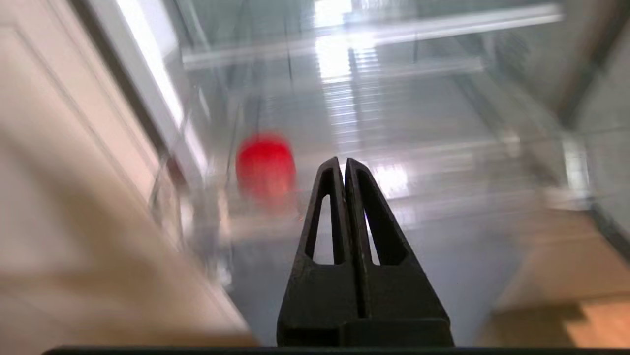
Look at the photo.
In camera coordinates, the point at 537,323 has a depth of 101.5cm.
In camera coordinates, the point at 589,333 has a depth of 97.7cm.
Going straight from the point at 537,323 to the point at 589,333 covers 14.1cm.
